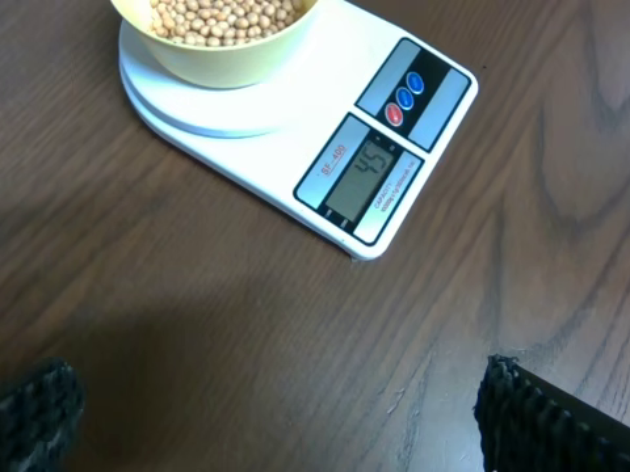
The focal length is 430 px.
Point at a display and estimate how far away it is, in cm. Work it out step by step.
Pixel: (369, 165)
Edge pixels: (346, 171), (374, 189)
Apparent size = √((374 − 346)² + (189 − 171)²) = 33 px
Actual size ≈ 1.9 cm
Distance = focal length × actual size ÷ apparent size = 430 × 1.9 ÷ 33 = 24.8 cm
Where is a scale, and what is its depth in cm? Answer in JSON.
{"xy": [328, 137], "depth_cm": 25.4}
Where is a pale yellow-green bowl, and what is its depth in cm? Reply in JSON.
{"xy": [226, 66], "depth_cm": 21.5}
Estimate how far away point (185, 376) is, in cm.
22.6
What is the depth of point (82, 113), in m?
0.283
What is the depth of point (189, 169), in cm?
27.0
